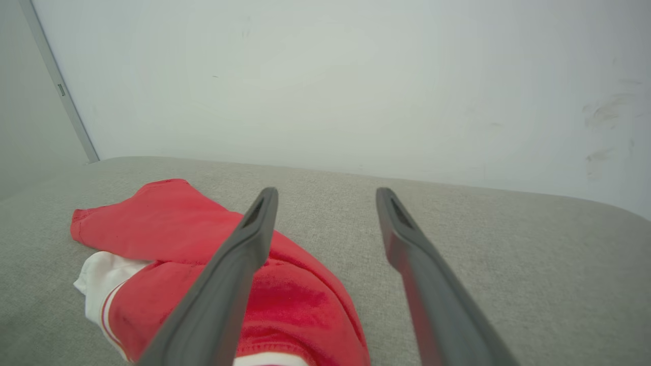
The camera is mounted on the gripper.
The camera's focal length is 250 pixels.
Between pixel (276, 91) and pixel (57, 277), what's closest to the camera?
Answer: Pixel (57, 277)
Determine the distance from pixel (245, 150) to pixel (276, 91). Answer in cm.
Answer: 19.1 centimeters
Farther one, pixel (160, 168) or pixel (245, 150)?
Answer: Pixel (245, 150)
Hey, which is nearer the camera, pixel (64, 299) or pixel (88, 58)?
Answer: Pixel (64, 299)
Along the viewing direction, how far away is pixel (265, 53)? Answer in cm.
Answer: 56.5 centimeters
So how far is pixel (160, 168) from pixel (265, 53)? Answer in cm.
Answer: 33.8 centimeters
